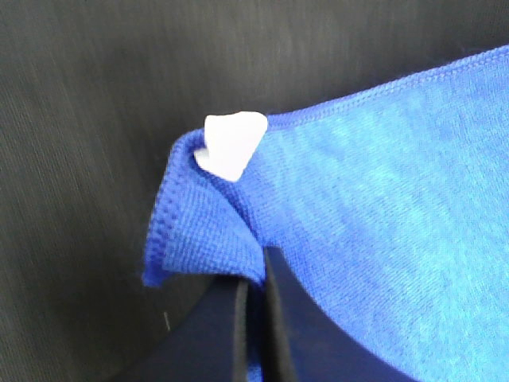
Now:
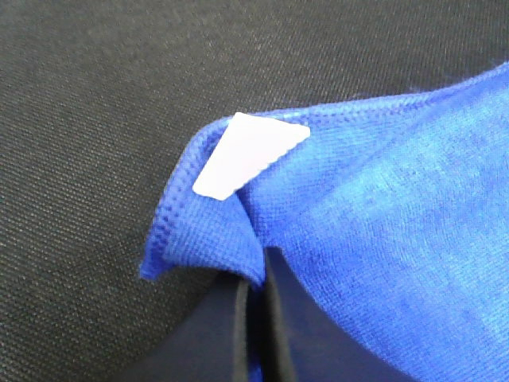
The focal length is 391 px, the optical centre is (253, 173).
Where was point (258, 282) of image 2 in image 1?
on the gripper
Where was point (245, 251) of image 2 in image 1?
moved
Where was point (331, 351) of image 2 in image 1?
on the gripper
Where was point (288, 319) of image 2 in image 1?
on the gripper
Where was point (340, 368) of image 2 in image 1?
on the gripper
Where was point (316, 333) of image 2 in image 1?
on the gripper
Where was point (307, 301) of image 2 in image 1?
on the gripper
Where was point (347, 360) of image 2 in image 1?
on the gripper
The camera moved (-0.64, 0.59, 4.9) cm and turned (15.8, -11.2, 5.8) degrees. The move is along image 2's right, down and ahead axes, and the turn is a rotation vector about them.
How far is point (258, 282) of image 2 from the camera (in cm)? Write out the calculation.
In image 1: it moves with the camera, so can't triangulate
Estimated depth ≈ 9.8 cm
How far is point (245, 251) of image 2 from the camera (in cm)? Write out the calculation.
In image 1: it moved, so can't triangulate
Estimated depth ≈ 10.8 cm
